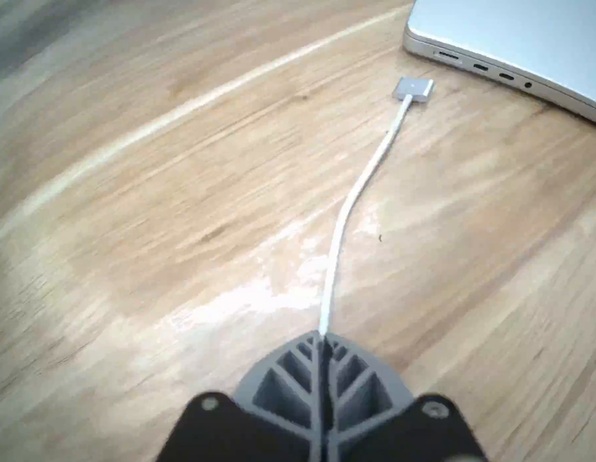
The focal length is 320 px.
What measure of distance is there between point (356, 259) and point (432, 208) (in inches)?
1.67

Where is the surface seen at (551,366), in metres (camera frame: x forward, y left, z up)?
(0.109, -0.102, -0.054)

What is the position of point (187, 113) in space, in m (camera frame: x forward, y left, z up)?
(0.167, 0.057, 0.061)

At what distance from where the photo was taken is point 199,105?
0.555ft

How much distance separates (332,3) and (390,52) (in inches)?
2.30

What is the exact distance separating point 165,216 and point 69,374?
77 mm

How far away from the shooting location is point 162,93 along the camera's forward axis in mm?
175

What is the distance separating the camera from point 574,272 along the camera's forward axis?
124 millimetres

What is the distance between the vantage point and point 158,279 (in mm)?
133

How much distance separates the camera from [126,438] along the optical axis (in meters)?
0.11

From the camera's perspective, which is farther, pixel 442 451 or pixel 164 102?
pixel 164 102

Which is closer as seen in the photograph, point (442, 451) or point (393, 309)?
point (442, 451)

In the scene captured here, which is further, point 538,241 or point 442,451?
point 538,241

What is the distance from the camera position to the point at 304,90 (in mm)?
170

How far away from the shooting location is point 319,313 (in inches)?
4.86

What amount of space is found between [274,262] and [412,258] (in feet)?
0.19

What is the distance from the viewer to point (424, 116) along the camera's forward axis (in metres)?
0.16

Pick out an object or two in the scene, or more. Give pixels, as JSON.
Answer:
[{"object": "charging cable", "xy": [353, 193]}]
